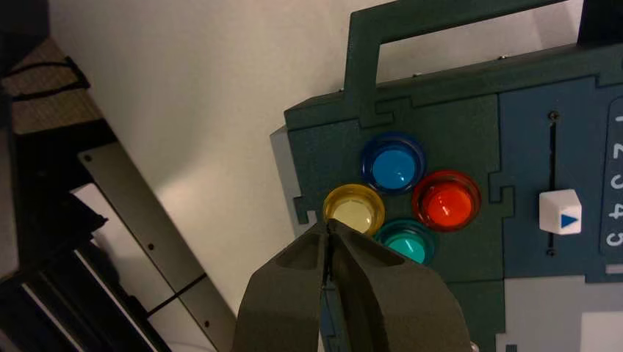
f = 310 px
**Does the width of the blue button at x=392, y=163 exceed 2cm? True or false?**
true

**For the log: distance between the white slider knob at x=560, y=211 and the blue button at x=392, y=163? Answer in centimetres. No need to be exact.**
Estimated: 7cm.

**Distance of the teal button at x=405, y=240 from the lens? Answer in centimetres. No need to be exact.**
Close to 16cm.

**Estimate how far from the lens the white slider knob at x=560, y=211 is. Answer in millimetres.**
It's roughly 135mm from the lens.

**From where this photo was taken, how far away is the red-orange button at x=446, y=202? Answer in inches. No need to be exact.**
Looks like 6in.

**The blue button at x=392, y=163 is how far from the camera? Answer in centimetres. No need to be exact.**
Close to 15cm.

